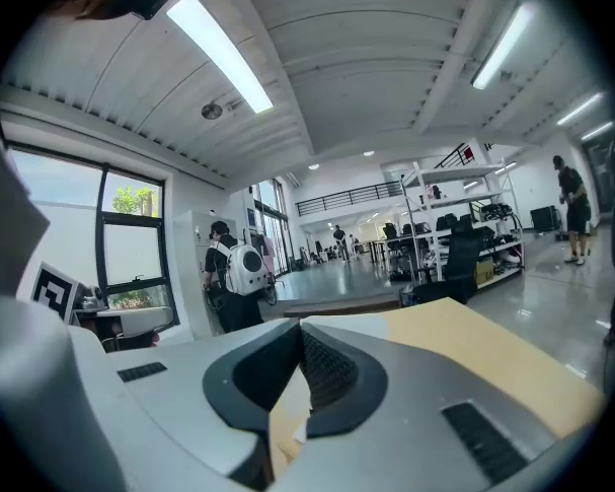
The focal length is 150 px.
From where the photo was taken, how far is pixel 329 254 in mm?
4904

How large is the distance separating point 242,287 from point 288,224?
3.657 metres

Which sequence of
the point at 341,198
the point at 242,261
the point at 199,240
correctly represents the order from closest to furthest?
the point at 242,261 → the point at 199,240 → the point at 341,198

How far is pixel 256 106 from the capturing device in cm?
106.3

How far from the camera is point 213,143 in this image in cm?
170.6

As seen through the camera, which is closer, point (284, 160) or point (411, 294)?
point (411, 294)

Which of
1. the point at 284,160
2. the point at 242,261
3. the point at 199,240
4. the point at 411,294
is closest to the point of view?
the point at 242,261

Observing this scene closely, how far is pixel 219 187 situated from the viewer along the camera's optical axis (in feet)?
8.581

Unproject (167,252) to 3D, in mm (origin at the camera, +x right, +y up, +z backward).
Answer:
(-1902, -82, -1648)

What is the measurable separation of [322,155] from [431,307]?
2.475m

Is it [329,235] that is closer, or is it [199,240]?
[199,240]

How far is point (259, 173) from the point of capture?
2528mm

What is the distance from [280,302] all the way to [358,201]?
3694 mm

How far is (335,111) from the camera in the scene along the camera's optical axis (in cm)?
161.3

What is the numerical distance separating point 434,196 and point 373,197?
2928 mm

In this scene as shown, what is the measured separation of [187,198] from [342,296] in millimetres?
2840

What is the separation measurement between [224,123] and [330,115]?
4.484 feet

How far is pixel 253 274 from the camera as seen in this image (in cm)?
124.3

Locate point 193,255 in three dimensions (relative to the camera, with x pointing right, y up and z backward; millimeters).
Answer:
(-1323, -105, -1524)

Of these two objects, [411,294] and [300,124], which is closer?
[300,124]

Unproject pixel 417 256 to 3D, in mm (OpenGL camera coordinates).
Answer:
(1708, -155, -2090)

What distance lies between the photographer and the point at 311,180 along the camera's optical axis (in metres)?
4.879

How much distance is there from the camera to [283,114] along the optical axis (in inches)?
60.79
